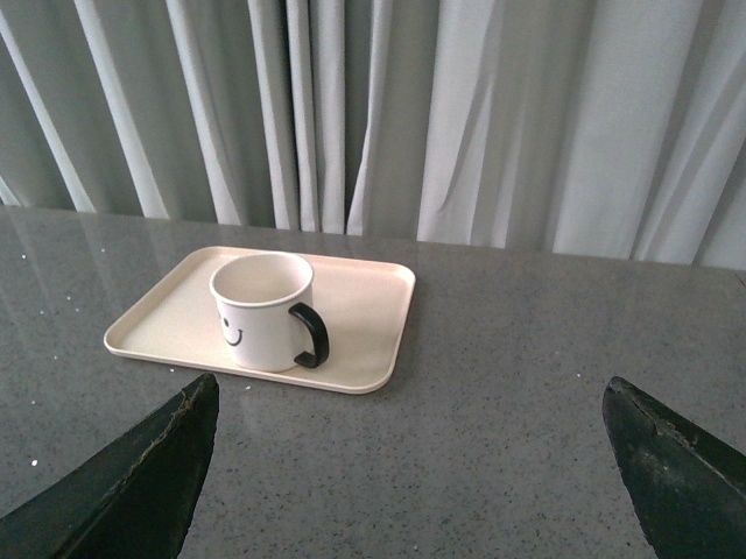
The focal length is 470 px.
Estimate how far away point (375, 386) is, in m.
0.42
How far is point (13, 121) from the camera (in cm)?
73.0
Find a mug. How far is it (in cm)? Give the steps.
Position in the image: (262, 290)
Edge pixels: (256, 254), (282, 370)
Apparent span = √((282 − 256)² + (370 − 254)²) = 119 px
True span ≈ 11.6 cm
Depth = focal length × true span / apparent span = 470 × 11.6 / 119 = 45.8 cm
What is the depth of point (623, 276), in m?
0.59
